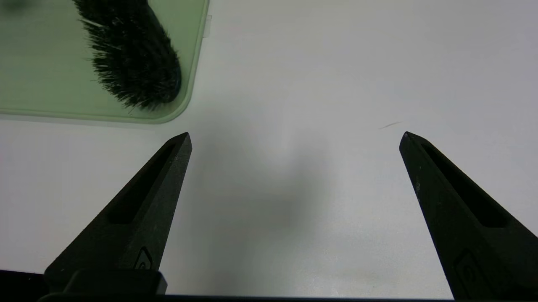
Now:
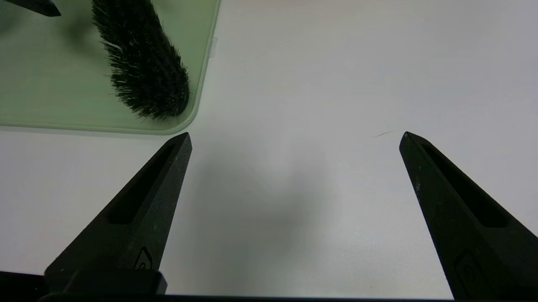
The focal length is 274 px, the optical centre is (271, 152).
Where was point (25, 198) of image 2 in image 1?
[6, 193]
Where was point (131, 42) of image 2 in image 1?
[114, 22]
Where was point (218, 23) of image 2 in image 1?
[211, 0]
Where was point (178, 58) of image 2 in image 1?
[168, 40]
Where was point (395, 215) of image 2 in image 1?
[400, 210]
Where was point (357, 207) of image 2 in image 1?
[361, 201]
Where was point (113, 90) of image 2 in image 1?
[96, 76]
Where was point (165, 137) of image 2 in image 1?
[158, 129]
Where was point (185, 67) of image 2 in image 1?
[176, 50]
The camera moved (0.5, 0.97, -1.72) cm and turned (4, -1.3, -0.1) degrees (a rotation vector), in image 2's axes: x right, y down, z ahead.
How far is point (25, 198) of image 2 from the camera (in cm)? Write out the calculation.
Match in image 1: (6, 193)
Lens distortion: small
With the camera's turn undone = (6, 193) rotated by (-4, 1.3, 0.1) degrees = (14, 211)
Shift in y = 211 − 198 = 13 px
Pixels from centre = 211 − 152 = 59 px
Depth = (focal length × move down − pixels from centre × move ahead) ÷ shift = (274 × 0.97 − 59 × (-1.72)) ÷ 13 = (265.78 − (-101.48)) ÷ 13 = 367.26 ÷ 13 = 28.3 cm
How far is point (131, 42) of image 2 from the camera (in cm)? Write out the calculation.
Match in image 1: (114, 22)
Lens distortion: small
With the camera's turn undone = (114, 22) rotated by (-4, 1.3, 0.1) degrees = (127, 46)
Shift in x = 127 − 131 = -4 px, too small to triangulate
Estimated depth ≈ 24.3 cm
